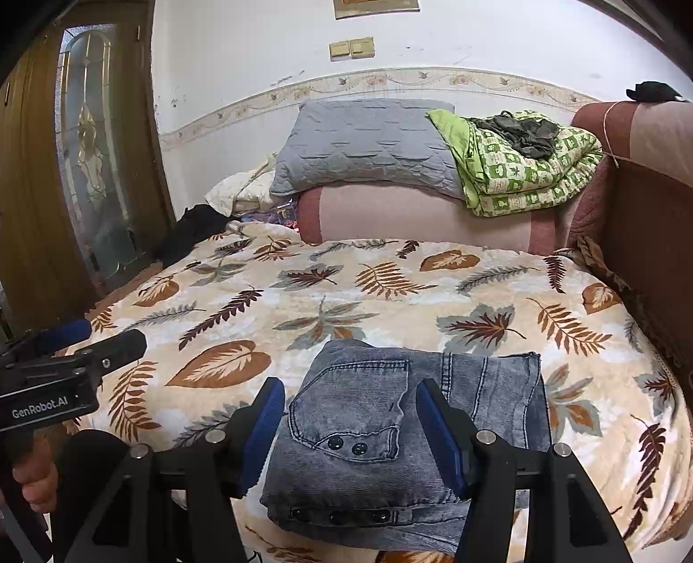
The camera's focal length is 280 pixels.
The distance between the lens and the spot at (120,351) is 11.2 centimeters.
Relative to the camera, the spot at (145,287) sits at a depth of 65.3 centimeters.
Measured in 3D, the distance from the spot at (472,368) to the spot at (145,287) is 82.8 centimeters.
